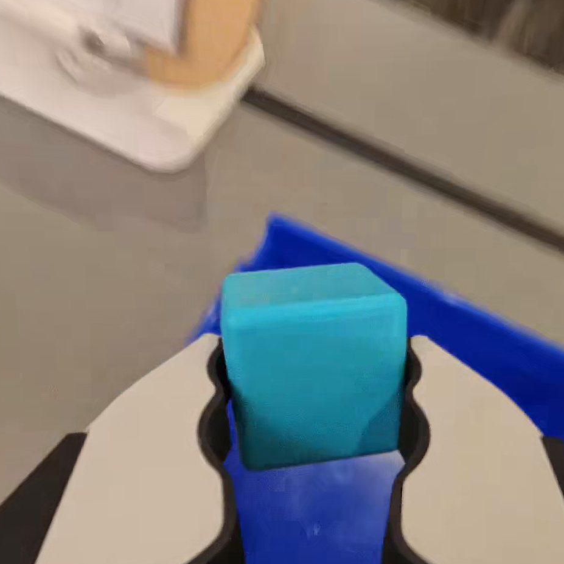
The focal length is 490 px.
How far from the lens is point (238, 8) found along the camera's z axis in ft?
0.924

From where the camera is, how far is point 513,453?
0.080 metres

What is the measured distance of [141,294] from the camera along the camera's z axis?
37.4cm

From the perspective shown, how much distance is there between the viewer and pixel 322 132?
0.449 meters

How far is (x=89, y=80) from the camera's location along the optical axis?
0.452m

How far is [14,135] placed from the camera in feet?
1.425

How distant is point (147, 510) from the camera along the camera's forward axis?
0.072 m

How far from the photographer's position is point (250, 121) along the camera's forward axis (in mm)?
451
